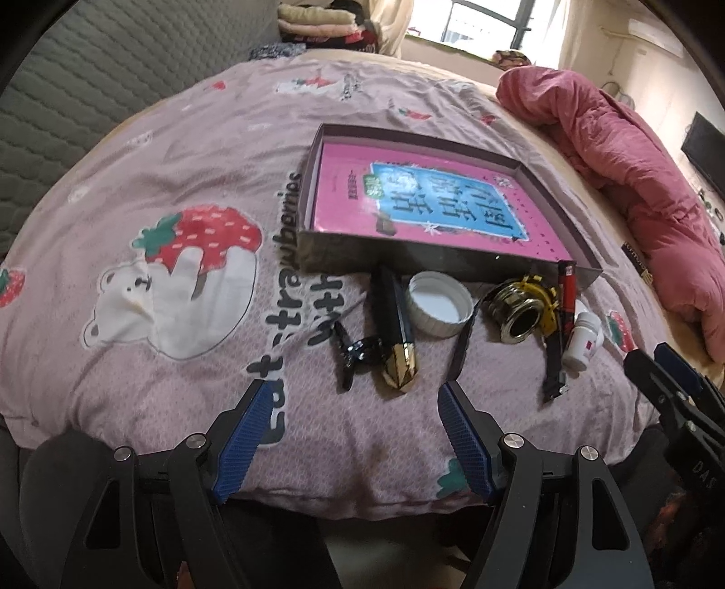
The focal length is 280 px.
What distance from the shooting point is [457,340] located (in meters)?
0.19

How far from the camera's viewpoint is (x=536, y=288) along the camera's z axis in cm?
19.8

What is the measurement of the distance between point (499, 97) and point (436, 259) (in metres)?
1.16

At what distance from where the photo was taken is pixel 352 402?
158mm

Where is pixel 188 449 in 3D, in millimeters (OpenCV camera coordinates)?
(-51, 42, 65)

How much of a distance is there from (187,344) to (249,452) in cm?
10.7

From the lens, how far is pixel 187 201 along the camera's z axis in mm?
228

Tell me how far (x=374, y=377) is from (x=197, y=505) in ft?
0.43

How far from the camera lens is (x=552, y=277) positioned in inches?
8.25

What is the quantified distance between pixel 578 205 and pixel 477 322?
1.232 feet

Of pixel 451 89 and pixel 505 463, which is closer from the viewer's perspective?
pixel 505 463

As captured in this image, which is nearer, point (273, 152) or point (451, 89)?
point (273, 152)

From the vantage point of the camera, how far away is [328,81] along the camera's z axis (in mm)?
520

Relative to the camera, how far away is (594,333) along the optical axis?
17.4 centimetres

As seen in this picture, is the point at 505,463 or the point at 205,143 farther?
the point at 205,143

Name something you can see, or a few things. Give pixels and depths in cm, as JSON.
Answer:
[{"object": "white lid", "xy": [437, 304], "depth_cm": 19.7}, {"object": "yellow tape measure", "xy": [549, 320], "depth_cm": 19.5}, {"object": "white pill bottle", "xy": [585, 338], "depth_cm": 17.4}, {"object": "black clip", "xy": [358, 351], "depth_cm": 16.8}, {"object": "shallow grey box", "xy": [453, 261], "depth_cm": 19.8}, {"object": "red lighter", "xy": [567, 290], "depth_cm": 18.9}]

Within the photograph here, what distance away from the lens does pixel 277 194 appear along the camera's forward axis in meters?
0.25

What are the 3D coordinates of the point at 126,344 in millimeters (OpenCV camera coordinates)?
(-160, 23, 144)
